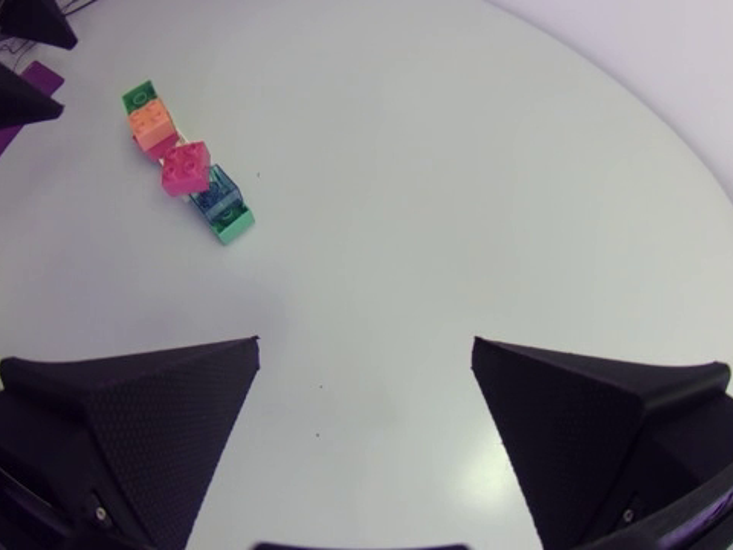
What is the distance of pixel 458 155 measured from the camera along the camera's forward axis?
308 millimetres

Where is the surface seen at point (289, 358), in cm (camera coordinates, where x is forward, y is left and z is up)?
(23.8, 5.4, -5.9)

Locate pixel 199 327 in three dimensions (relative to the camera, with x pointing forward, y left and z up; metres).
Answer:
(0.238, 0.125, -0.041)

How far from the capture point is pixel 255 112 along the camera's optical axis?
1.007ft

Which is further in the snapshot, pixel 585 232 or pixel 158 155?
pixel 585 232

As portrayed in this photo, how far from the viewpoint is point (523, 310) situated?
0.864ft

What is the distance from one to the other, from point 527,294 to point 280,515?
10.19 inches

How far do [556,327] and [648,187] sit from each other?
0.27 meters

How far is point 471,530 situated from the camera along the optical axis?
0.667 feet

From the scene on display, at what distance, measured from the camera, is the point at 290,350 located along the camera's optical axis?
240 millimetres

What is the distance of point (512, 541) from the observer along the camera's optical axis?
0.656ft

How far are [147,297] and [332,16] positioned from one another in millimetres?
415

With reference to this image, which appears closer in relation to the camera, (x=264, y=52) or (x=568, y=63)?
(x=264, y=52)

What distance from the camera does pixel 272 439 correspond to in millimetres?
218

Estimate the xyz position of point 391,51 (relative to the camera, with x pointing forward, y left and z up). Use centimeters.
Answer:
(35.6, -3.0, 26.8)

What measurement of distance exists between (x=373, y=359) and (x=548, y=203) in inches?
8.76

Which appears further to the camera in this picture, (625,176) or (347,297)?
(625,176)

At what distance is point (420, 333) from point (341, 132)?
19.5cm

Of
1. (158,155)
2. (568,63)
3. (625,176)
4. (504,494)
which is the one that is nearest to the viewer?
(504,494)

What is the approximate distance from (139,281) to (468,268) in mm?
270

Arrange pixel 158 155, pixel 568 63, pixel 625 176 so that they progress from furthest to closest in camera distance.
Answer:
pixel 568 63, pixel 625 176, pixel 158 155

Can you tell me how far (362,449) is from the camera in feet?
0.73

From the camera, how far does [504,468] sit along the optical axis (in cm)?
22.2
